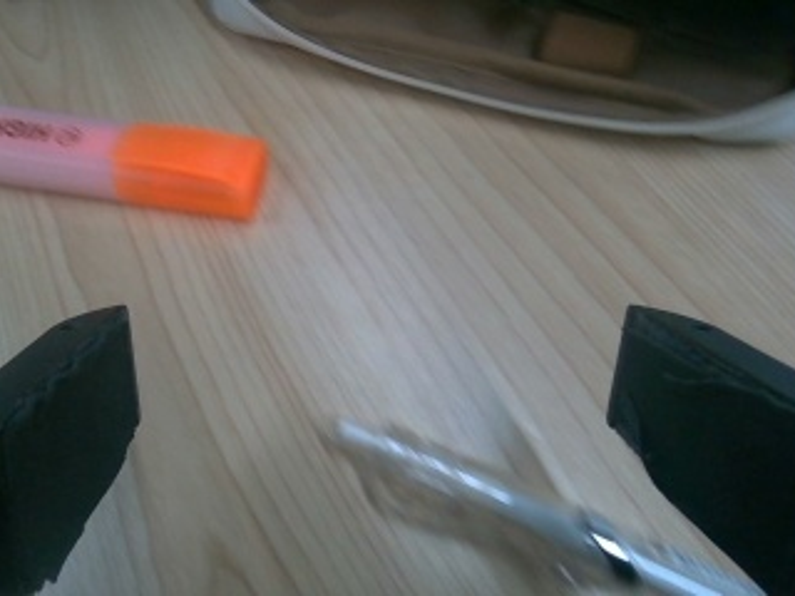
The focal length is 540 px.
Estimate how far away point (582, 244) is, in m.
0.15
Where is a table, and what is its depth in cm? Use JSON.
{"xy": [321, 309], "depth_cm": 14.1}
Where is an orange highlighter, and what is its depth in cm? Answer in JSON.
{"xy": [65, 155], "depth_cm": 15.1}
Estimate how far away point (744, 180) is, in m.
0.16
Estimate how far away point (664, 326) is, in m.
0.08
